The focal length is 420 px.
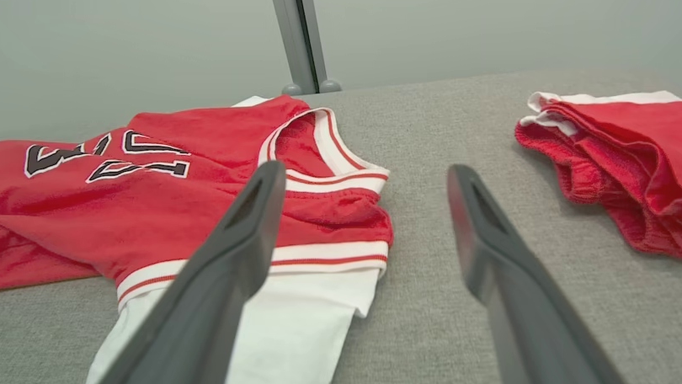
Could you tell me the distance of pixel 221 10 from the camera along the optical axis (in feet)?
2.186

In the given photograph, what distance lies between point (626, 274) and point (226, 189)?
0.246 m

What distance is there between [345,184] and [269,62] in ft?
1.756

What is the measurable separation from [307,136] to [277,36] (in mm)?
402

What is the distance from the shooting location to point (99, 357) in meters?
0.206

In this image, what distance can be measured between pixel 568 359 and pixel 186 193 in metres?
0.249

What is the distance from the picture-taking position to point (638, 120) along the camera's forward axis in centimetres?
25.5

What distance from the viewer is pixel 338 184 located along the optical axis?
0.838 feet

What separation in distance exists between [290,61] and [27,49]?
1.555 ft

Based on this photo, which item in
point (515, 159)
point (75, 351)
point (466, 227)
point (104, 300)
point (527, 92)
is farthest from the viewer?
point (527, 92)

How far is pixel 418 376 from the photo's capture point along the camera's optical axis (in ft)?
0.654

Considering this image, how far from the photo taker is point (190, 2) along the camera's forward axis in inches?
26.10

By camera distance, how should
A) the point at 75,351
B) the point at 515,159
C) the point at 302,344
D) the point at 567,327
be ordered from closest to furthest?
the point at 567,327 → the point at 302,344 → the point at 75,351 → the point at 515,159

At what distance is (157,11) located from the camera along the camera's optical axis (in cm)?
67.7

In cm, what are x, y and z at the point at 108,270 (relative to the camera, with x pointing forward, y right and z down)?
(25.8, -13.8, 4.6)

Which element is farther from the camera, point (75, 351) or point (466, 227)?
point (75, 351)

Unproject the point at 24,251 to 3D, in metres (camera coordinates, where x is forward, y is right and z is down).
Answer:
(0.288, -0.209, 0.039)

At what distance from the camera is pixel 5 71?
30.63 inches

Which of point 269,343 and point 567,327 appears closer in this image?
point 567,327

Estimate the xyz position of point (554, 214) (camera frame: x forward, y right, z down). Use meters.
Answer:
(0.256, 0.136, 0.014)

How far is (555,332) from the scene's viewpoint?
0.215 ft

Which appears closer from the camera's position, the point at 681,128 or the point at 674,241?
the point at 674,241

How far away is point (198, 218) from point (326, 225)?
0.081 m
